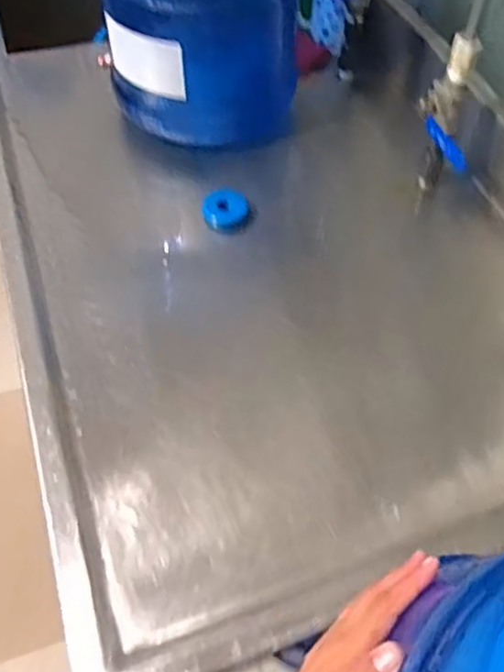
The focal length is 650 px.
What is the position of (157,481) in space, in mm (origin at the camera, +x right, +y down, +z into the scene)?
(-87, 133, 614)

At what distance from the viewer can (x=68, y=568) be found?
0.561 m

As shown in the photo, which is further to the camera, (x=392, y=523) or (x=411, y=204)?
(x=411, y=204)

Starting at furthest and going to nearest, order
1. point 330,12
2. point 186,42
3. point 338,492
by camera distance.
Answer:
point 330,12 > point 186,42 > point 338,492

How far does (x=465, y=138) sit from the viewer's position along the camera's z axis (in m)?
0.830

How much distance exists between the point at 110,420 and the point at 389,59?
0.694 m

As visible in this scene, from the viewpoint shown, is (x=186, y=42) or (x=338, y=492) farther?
(x=186, y=42)

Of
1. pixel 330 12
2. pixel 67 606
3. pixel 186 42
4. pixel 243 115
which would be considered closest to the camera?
pixel 67 606

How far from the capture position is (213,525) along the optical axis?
0.592 meters

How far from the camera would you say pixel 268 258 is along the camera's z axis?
76.4 centimetres

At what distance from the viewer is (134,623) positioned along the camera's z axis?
539 mm

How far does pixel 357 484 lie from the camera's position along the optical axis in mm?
610

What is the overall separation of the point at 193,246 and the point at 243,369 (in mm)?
181

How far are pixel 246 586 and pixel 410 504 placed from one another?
163 mm

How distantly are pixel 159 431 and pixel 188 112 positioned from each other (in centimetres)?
41.3

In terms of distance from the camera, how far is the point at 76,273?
0.751 m

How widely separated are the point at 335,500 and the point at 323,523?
0.088 ft

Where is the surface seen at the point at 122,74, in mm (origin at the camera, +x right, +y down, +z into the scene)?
(-165, -333, 823)

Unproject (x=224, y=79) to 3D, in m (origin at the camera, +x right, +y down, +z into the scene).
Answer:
(-0.034, -0.322, 0.805)

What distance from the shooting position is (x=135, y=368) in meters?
0.680

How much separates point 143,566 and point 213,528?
6.6cm

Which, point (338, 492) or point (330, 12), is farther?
point (330, 12)

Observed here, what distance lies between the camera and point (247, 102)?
83.6 cm
